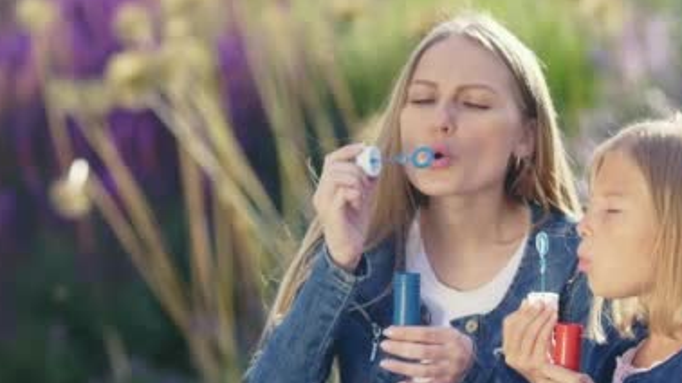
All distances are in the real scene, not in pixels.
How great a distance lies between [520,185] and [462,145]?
29 cm

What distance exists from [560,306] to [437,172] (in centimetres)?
28

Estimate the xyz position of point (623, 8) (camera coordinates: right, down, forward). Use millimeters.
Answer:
(893, -579, 11052)

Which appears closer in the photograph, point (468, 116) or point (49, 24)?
point (468, 116)

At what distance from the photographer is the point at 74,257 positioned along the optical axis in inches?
428

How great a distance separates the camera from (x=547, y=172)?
532 cm

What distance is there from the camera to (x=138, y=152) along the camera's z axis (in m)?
11.2

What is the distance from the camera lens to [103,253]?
35.7 ft

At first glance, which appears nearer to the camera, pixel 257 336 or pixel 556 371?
pixel 556 371

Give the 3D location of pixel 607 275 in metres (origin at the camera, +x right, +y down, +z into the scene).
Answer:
(0.33, 0.10, 4.34)

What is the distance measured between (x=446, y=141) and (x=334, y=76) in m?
5.82

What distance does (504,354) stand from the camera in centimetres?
467

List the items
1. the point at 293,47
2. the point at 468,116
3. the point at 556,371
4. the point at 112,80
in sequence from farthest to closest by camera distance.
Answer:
the point at 293,47
the point at 112,80
the point at 468,116
the point at 556,371

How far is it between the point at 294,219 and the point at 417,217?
16.3 ft

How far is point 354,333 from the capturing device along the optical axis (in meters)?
5.19

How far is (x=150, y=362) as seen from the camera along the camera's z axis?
11.0 meters

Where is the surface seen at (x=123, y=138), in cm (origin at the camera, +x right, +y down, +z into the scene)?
(-69, -17, 1116)

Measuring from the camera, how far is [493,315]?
201 inches

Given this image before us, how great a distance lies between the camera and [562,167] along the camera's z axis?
534 cm

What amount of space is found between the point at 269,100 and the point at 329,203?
6.28 metres

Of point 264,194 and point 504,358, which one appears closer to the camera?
point 504,358

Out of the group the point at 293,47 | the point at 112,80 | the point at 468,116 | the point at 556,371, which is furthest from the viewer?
the point at 293,47

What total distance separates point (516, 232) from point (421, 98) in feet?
0.98
